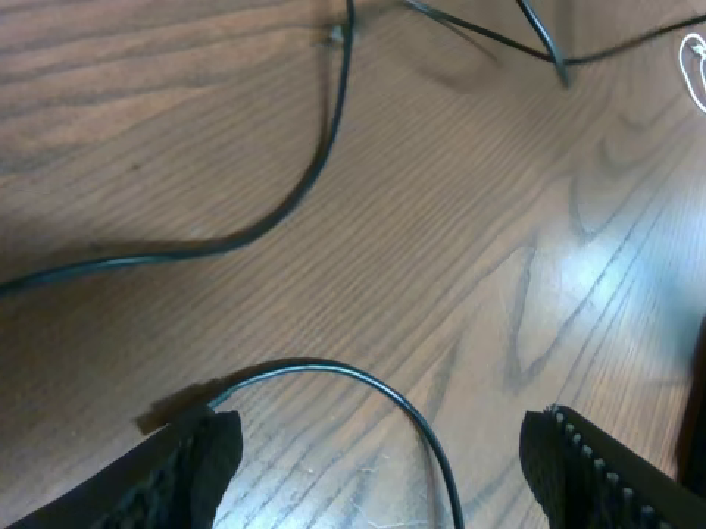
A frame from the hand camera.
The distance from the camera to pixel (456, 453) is 0.242 metres.
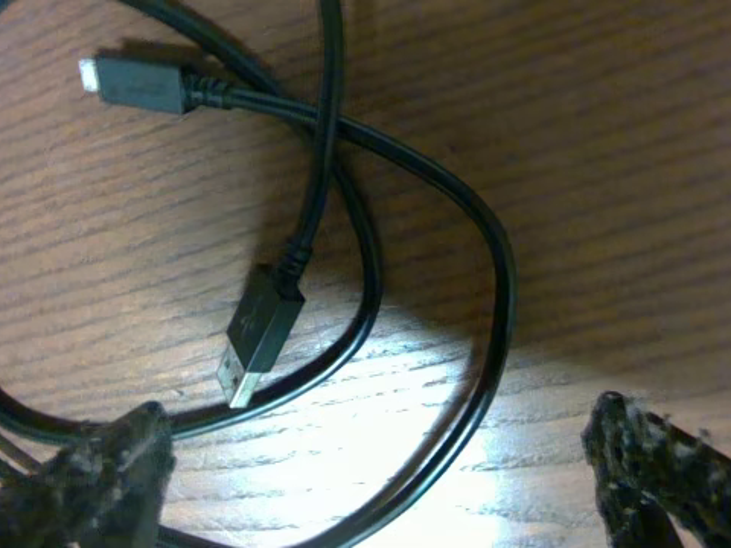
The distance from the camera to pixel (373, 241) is 0.114 metres.
